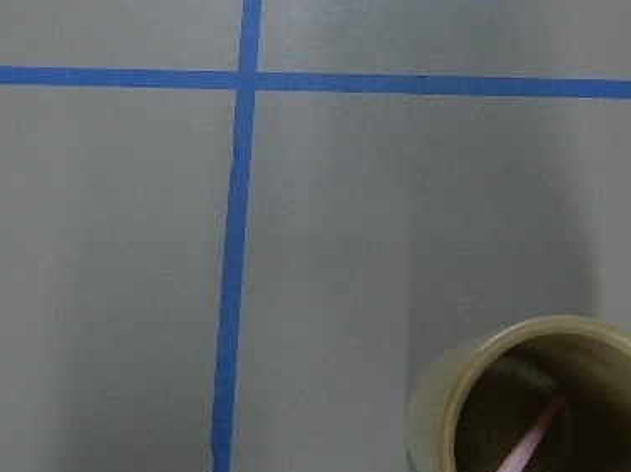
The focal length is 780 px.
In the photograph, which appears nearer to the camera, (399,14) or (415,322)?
(415,322)

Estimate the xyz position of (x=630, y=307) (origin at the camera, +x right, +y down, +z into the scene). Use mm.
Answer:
(150, 34, 377)

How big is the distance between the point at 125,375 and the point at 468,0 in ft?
0.85

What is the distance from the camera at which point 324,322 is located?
0.38m

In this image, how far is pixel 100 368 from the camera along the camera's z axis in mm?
381

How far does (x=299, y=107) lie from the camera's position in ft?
1.31

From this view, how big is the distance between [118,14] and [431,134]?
7.03 inches

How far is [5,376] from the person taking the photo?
0.38 m

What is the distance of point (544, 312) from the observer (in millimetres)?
378

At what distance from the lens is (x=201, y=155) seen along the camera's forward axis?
397 mm

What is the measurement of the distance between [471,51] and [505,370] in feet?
0.53

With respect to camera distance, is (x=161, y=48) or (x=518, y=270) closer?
(x=518, y=270)

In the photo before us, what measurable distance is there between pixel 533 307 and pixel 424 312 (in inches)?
2.06

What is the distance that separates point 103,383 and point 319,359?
10.4 cm

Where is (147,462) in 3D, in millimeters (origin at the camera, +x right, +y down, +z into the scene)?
(-78, 105, 373)

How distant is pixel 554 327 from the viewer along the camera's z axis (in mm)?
255

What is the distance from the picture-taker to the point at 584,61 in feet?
1.31

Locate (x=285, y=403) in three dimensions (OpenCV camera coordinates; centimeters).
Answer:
(-1.4, 7.9, 37.5)

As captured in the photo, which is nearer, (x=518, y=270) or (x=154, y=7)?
(x=518, y=270)

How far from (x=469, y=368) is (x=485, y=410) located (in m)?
0.12

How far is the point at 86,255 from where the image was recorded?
390mm
